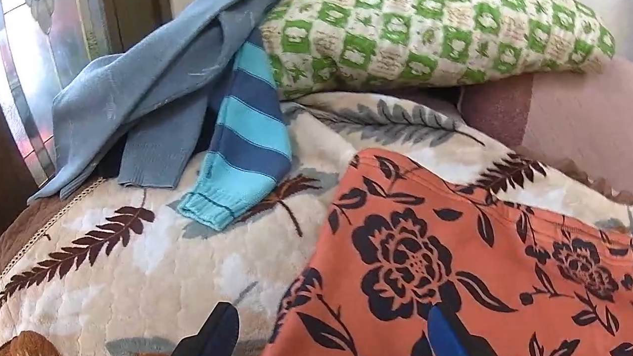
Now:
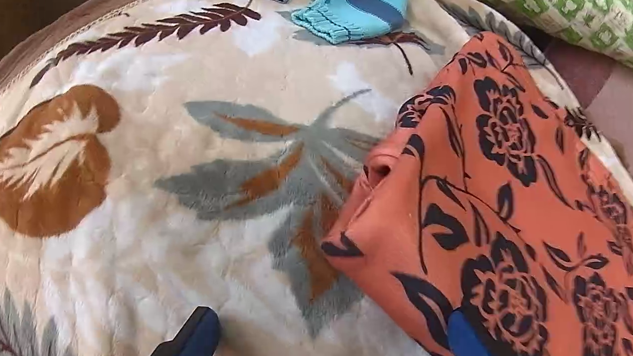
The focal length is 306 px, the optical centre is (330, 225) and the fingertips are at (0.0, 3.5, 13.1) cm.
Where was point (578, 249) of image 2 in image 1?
[534, 355]
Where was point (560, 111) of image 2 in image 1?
[477, 194]
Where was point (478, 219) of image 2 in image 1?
out of view
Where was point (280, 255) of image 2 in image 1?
out of view
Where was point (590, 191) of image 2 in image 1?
[541, 260]
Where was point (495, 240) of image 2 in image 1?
out of view
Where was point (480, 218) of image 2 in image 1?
out of view
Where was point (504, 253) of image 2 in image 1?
out of view
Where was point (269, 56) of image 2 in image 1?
[163, 271]
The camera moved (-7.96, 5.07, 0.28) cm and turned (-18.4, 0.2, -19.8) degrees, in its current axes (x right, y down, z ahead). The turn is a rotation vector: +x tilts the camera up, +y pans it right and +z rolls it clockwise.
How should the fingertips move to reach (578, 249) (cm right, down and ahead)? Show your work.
Same point in image 1: (534, 355)
Lens distortion: too large to triangulate
Estimated depth ≈ 16.3 cm
Right of the camera ≈ 17.5 cm
Down from the camera ≈ 1.7 cm
From the fingertips = (right, down, depth) − fingertips = (17.5, 1.7, 16.3) − (0.0, 3.5, 13.1) = (17.5, -1.8, 3.2) cm
Is that point where the fingertips would close? no
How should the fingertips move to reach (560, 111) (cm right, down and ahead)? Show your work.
Same point in image 1: (477, 194)
Lens distortion: too large to triangulate
Estimated depth ≈ 20.6 cm
Right of the camera ≈ 20.9 cm
Down from the camera ≈ -10.4 cm
From the fingertips = (right, down, depth) − fingertips = (20.9, -10.4, 20.6) − (0.0, 3.5, 13.1) = (20.9, -13.9, 7.5) cm
Is that point where the fingertips would close? no
